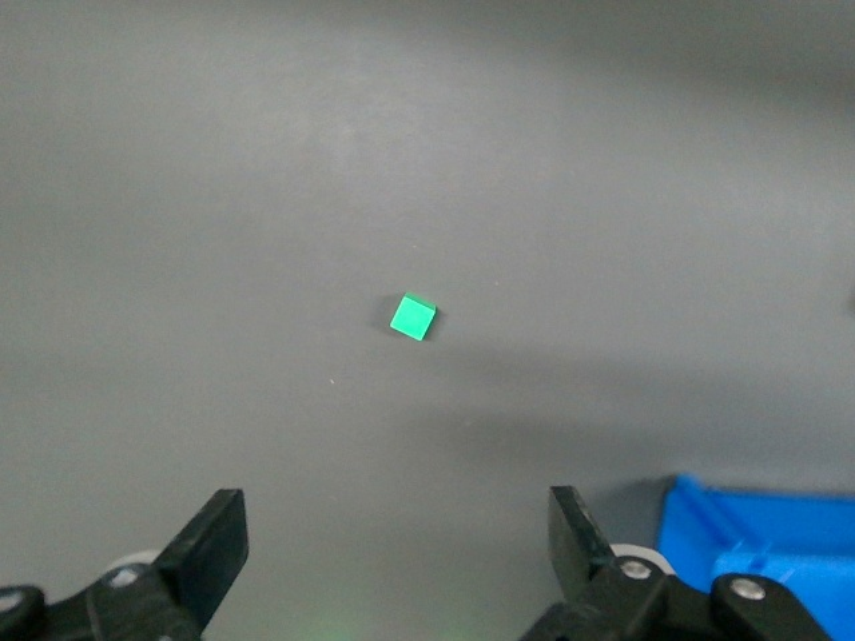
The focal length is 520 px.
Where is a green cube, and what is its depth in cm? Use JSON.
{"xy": [414, 317], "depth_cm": 53.2}
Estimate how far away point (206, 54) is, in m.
0.514
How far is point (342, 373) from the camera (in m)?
0.583
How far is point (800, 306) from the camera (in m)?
0.548
